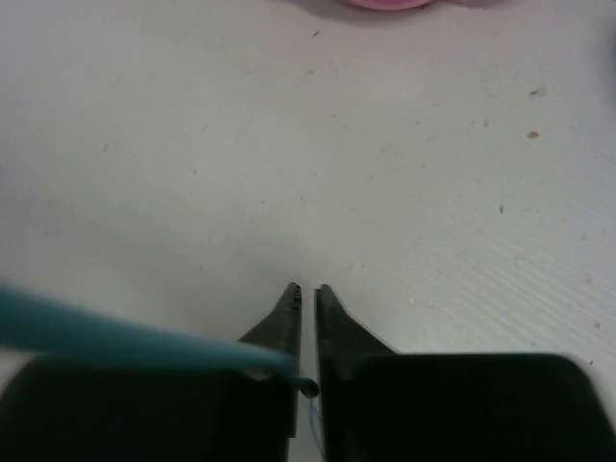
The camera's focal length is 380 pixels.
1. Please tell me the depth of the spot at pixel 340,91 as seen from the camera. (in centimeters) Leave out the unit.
22.0
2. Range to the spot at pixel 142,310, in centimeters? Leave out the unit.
19.1
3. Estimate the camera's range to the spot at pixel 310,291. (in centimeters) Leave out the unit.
18.6
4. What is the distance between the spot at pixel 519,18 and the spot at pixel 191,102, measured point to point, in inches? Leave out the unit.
8.0
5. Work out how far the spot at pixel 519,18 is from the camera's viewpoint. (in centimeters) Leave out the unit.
22.3
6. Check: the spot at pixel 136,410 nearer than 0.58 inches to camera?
No
